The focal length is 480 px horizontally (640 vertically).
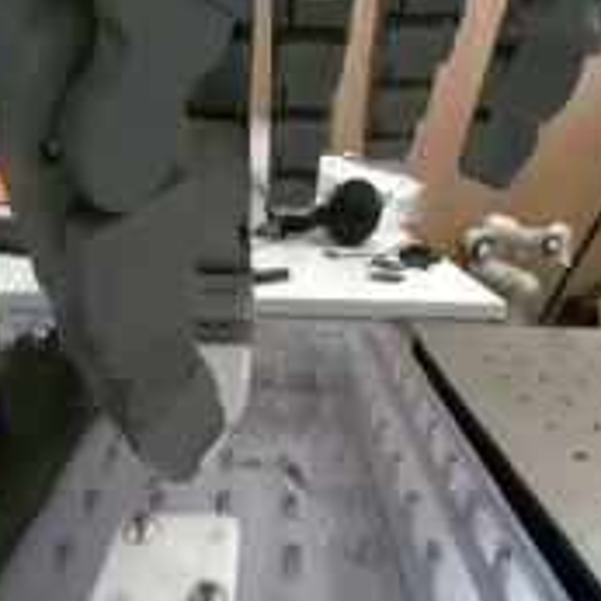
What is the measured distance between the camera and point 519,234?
7.808 ft

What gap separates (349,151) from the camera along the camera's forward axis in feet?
7.860

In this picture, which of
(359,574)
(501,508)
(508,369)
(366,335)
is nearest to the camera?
(359,574)

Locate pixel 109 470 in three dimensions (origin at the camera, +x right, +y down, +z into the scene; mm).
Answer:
(-76, 51, 186)

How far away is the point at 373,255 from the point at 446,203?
1.731 metres

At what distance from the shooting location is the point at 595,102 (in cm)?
250.3

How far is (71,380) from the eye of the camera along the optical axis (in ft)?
0.762

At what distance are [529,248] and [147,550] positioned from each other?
8.498ft

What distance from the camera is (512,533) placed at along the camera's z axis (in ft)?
0.550

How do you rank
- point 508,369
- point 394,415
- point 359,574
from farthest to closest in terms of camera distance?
point 508,369 → point 394,415 → point 359,574

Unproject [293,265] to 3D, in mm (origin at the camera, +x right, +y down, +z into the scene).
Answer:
(-11, -42, 771)

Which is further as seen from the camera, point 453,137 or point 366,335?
point 453,137

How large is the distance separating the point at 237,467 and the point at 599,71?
9.574 feet

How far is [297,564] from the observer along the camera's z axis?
0.152 m

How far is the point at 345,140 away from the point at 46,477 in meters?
2.327

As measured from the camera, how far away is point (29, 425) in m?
0.196

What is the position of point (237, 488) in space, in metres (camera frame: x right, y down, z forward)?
(-0.024, 0.055, 0.183)

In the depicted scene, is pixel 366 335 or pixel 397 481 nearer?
pixel 397 481

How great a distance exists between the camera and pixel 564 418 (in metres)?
0.245

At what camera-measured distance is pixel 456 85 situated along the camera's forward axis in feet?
7.715

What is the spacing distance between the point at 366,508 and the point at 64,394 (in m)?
0.145

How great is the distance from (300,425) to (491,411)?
102 millimetres

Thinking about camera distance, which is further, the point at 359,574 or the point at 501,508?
the point at 501,508
